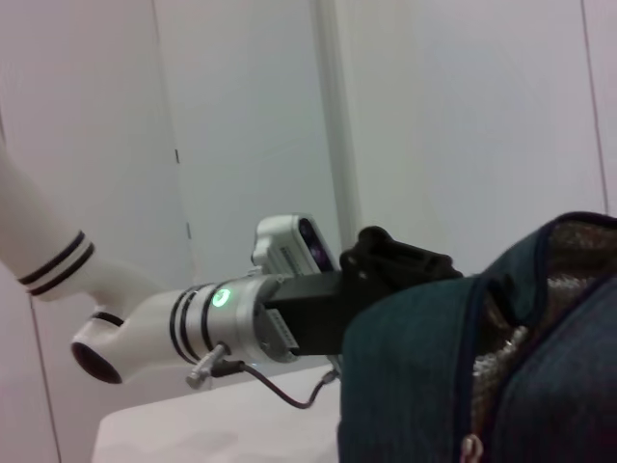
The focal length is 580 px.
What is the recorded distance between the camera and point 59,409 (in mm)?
1470

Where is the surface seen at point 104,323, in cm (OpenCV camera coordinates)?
(-16.1, 6.9, 45.1)

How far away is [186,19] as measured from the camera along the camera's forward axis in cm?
143.7

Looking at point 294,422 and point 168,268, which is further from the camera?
point 168,268

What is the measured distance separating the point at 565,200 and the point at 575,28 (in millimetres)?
193

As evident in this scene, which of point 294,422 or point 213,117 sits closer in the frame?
point 294,422

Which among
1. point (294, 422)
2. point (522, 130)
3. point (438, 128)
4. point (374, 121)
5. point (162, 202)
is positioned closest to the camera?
point (294, 422)

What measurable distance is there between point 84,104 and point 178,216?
350 mm

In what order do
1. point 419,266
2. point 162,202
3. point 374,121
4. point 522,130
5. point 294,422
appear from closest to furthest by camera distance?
1. point 419,266
2. point 294,422
3. point 522,130
4. point 374,121
5. point 162,202

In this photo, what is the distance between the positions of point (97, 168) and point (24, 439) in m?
0.693

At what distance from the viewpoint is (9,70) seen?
139.9 cm

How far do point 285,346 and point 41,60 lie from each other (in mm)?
1326

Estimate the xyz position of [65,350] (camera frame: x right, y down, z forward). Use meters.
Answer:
(-0.620, 0.290, 1.462)

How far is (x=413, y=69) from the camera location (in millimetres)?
1014

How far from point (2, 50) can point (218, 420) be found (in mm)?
1177

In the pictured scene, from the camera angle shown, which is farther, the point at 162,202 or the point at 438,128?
the point at 162,202

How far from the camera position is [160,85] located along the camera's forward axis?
1446 mm

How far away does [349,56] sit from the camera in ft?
4.248

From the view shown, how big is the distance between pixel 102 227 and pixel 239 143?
15.59 inches

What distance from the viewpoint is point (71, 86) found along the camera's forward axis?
1.425 m

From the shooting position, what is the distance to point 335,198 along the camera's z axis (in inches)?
58.84

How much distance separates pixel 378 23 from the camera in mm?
1124

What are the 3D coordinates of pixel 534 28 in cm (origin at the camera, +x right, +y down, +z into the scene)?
(26.4, -24.7, 70.9)
